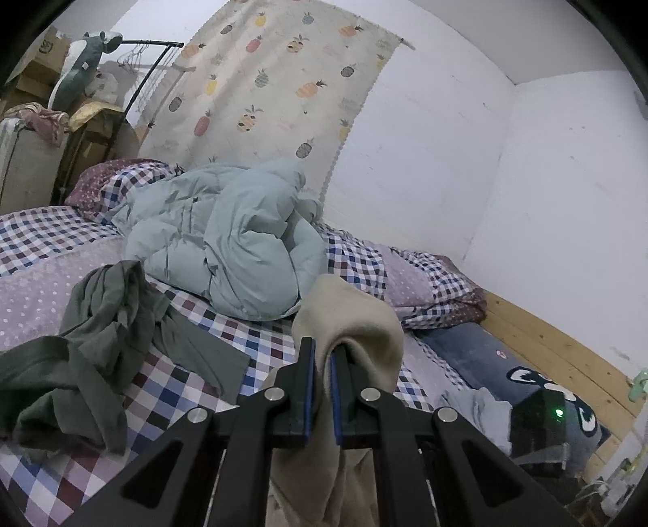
Prompt: How far is the point at (384, 126) from me, looking through this camera (m)?
Response: 1.166 metres

Prompt: If you stretched a string from the point at (231, 126) straight to the point at (451, 324), how long would it be (m)?
Response: 1.463 metres

Prompt: camera to the point at (199, 240) distance pls
(Unit: m)
Response: 0.535 metres

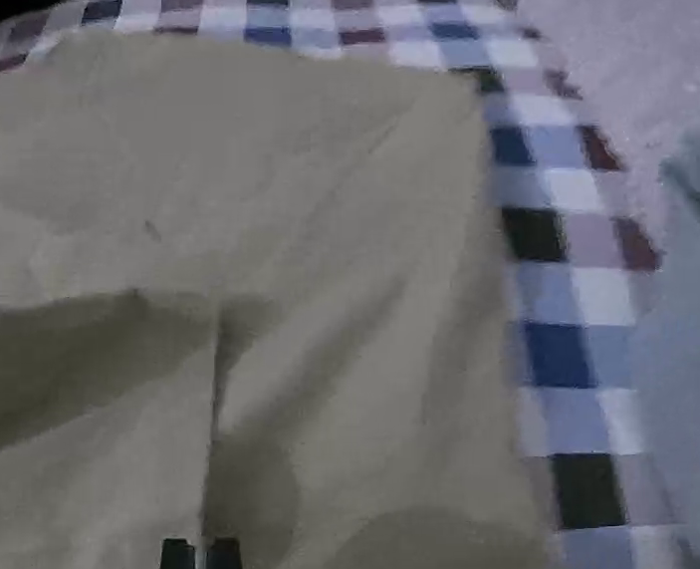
Prompt: How far is the point at (424, 422) from me, looking through this camera (m)?
Response: 0.165 metres

Prompt: If you stretched a string from the point at (424, 422) straight to the point at (118, 286), how long would it be (m)?
Response: 0.106 metres

Prompt: camera to the point at (309, 311) distance pls
(Unit: m)
Response: 0.187 metres

